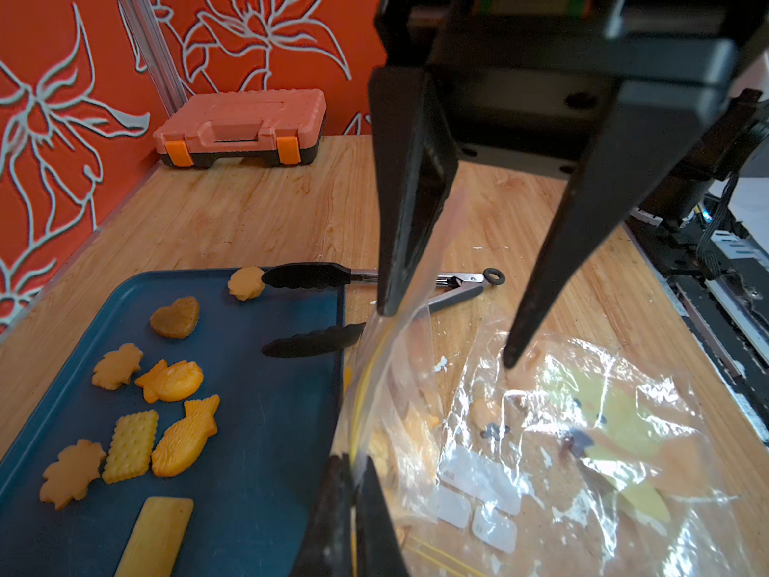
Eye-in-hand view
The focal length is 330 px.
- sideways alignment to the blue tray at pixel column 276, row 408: 6.8 centimeters to the left.
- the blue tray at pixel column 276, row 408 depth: 28.3 centimeters.
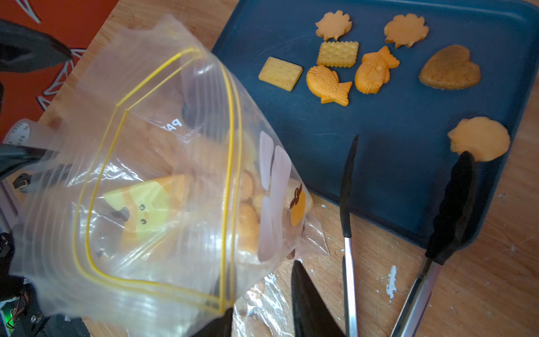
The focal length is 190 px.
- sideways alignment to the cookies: 9.6 centimeters to the right.
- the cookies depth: 24.7 centimeters.
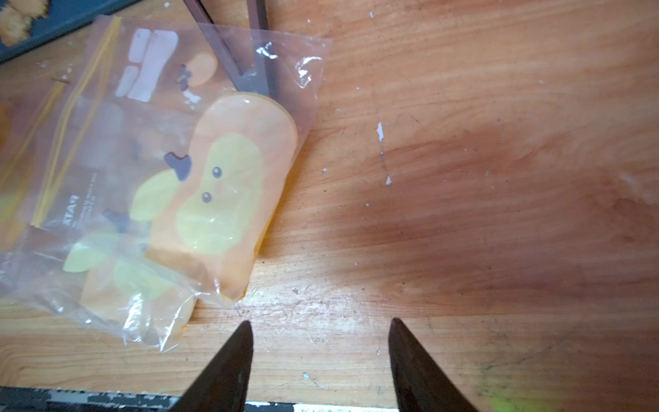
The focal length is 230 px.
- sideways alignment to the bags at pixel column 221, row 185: 7.2 centimeters to the left.
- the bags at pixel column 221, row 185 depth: 16.1 centimeters.
